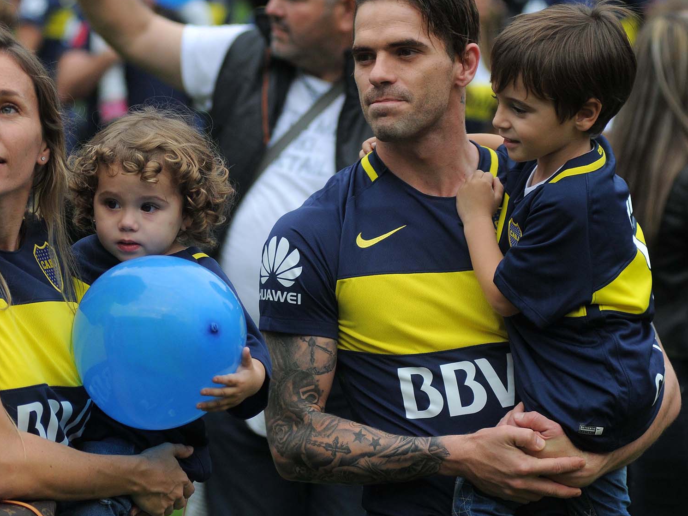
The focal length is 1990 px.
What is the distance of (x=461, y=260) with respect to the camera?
5707mm

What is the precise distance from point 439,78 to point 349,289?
72cm

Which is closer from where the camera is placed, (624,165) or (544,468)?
(544,468)

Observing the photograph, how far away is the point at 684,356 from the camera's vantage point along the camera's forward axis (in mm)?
8607

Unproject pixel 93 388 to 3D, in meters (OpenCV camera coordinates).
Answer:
(-0.65, 0.34, 5.12)

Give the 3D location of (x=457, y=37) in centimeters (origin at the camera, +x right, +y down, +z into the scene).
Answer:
(34, -67, 603)

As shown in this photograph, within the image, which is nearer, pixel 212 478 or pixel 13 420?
pixel 13 420

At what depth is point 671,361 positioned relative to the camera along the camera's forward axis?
28.4ft

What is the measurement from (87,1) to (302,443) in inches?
146

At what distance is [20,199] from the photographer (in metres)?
5.56

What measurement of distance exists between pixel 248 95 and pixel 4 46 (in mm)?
3039

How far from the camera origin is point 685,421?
8.36m

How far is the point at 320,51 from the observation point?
8.48m

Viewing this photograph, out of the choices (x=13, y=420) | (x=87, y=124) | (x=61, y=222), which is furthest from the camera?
(x=87, y=124)

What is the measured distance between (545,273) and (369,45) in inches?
40.3

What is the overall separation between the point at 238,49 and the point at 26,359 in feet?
12.4

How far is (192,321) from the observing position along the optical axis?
16.3 feet

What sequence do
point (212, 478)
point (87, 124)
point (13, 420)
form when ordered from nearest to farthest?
point (13, 420) → point (212, 478) → point (87, 124)

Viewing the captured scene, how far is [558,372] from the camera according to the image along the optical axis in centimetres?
537

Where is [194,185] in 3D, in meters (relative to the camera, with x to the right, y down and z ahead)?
(-0.44, -0.21, 5.83)

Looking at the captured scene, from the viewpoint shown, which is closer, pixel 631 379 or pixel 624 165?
pixel 631 379

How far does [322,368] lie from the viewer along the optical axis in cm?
573

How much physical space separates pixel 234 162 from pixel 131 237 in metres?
2.76
